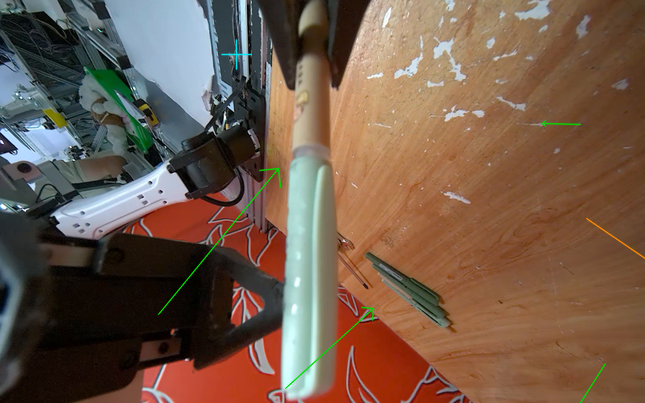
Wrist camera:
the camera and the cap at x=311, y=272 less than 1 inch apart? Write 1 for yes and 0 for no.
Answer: 0
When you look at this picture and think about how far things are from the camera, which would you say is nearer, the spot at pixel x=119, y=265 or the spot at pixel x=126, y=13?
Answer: spot at pixel x=119, y=265
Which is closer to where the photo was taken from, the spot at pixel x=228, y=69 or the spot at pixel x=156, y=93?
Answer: spot at pixel x=228, y=69
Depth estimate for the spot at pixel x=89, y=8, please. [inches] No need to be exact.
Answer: 21
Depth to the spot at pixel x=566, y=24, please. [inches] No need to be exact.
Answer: 6
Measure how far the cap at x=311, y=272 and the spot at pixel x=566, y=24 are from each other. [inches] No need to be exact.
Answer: 9
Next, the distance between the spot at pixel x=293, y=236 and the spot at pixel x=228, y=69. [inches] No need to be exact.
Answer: 17
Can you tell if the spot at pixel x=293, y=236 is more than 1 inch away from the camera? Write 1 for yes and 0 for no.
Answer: 1
